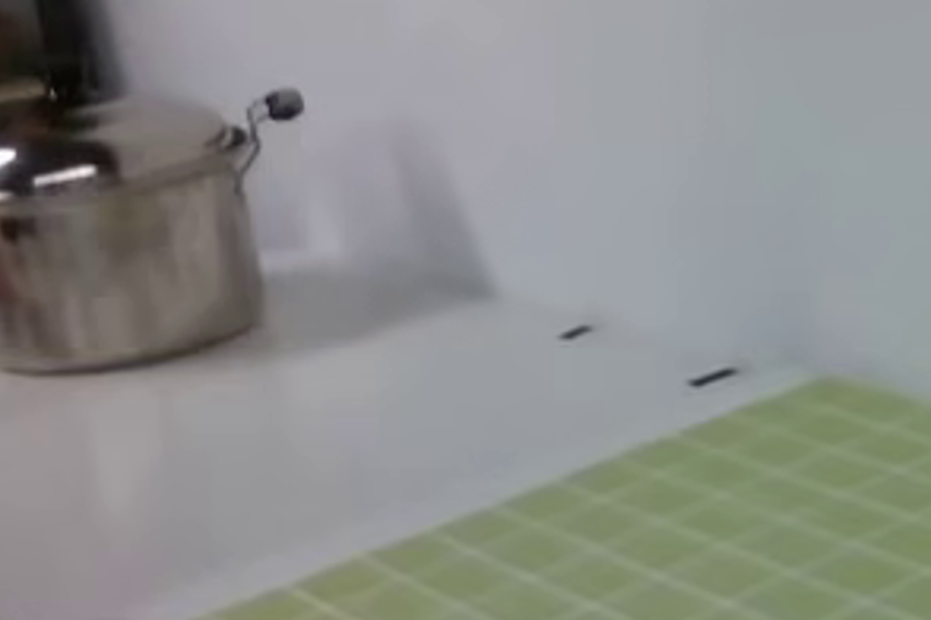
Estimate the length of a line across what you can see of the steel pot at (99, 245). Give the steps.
True size ≈ 17.8 cm
Edges: (95, 104), (114, 366)
Apparent size = √((114 - 95)² + (366 - 104)²) = 263 px
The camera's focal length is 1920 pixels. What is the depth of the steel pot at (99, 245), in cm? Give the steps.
Depth = focal length × true size / apparent size = 1920 × 17.8 / 263 = 129.9 cm
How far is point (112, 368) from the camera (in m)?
1.25
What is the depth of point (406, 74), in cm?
136.2
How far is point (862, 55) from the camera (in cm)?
101.3
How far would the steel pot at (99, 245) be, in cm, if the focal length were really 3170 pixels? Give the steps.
Depth = focal length × true size / apparent size = 3170 × 17.8 / 263 = 214.5 cm
